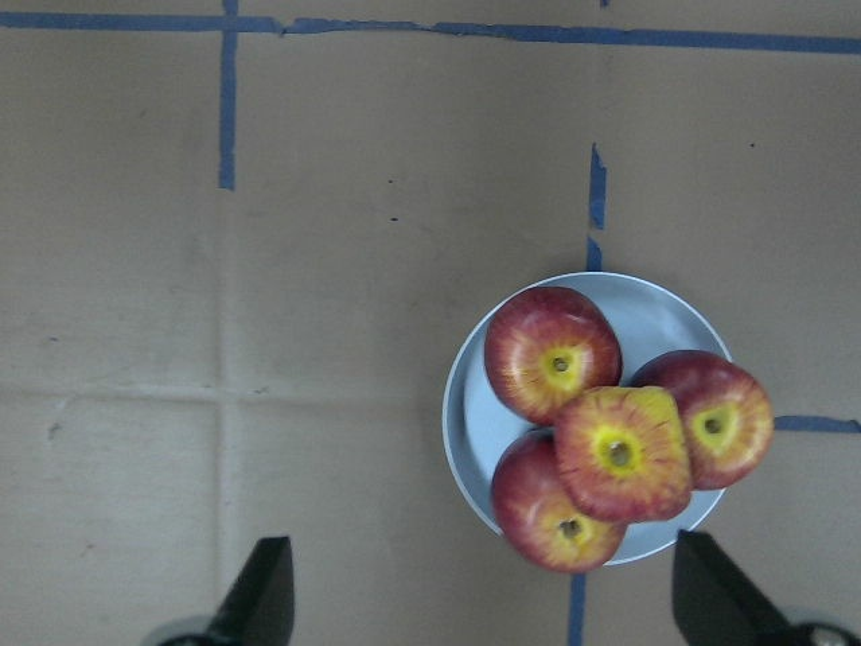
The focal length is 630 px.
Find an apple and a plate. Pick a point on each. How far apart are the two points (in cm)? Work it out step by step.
Apple: at (724, 407), depth: about 32.9 cm
Plate: at (653, 322), depth: about 38.7 cm
Gap in the image plane: about 4.8 cm
Depth gap = 38.7 - 32.9 = 5.8 cm
Distance = sqrt(gap in the image plane^2 + depth gap^2) = sqrt(4.8^2 + 5.8^2) = 7.5 cm
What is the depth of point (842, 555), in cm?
40.1
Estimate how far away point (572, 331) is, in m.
0.33
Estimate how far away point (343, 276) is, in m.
0.40
